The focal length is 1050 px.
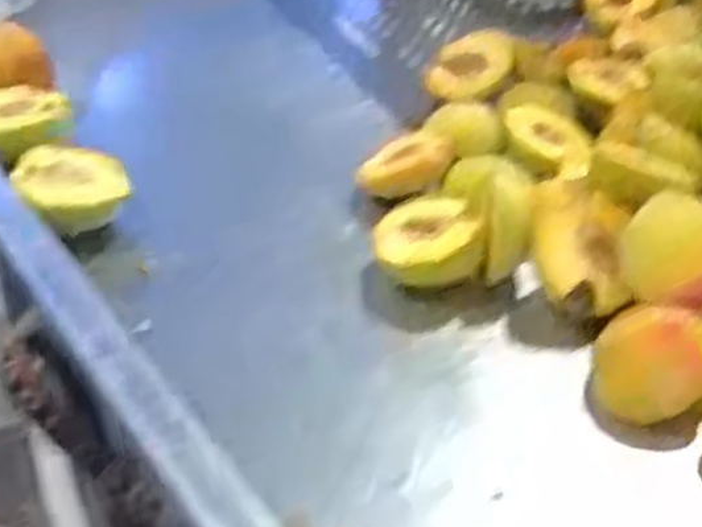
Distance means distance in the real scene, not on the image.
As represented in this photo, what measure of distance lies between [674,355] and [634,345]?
0.072ft

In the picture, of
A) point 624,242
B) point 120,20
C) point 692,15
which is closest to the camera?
point 624,242

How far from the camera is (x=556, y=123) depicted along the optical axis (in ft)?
2.226

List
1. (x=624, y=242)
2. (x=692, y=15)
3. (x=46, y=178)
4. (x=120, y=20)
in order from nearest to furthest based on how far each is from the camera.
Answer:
(x=624, y=242) < (x=46, y=178) < (x=692, y=15) < (x=120, y=20)

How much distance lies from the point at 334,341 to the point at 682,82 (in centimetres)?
28.2

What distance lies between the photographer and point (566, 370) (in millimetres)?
523

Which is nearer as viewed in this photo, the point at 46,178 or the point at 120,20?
the point at 46,178

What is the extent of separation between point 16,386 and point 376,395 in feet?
0.806

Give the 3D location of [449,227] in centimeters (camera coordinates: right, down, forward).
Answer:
(5.3, -1.9, 56.5)

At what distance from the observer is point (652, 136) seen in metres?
0.604

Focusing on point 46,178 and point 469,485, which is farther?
point 46,178

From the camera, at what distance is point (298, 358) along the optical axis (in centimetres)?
53.6

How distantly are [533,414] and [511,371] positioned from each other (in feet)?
0.096

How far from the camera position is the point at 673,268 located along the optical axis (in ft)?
1.715

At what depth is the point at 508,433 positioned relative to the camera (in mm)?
485

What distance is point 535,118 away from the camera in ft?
2.213

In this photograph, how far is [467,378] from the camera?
0.513 metres

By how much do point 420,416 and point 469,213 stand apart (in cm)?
13.1

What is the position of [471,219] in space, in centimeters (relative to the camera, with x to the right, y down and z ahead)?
(6.6, -2.4, 56.6)

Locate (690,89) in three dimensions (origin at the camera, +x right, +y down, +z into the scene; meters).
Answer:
(0.212, -0.109, 0.635)

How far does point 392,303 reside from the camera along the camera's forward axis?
21.94 inches

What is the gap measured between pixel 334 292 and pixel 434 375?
3.21 inches

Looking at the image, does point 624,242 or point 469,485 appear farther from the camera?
point 624,242
